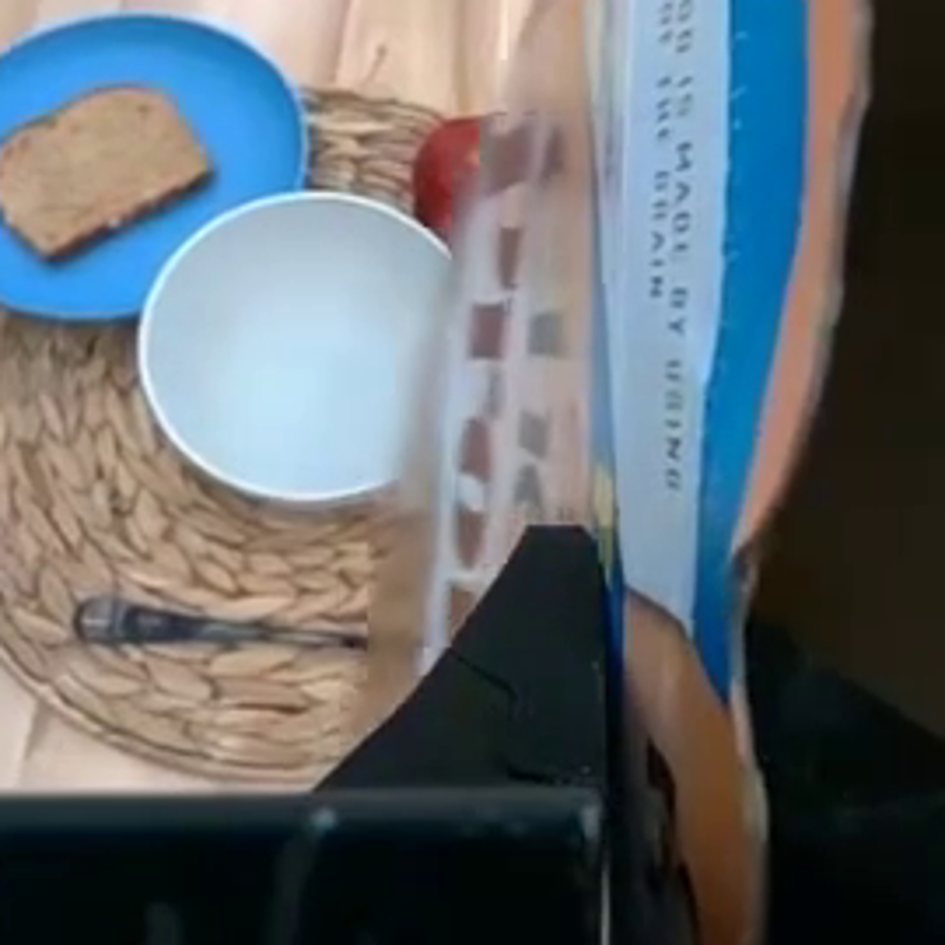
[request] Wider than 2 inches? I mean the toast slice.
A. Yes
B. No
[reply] A.
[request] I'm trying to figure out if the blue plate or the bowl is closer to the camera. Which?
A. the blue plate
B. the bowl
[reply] B.
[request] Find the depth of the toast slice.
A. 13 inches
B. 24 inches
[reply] B.
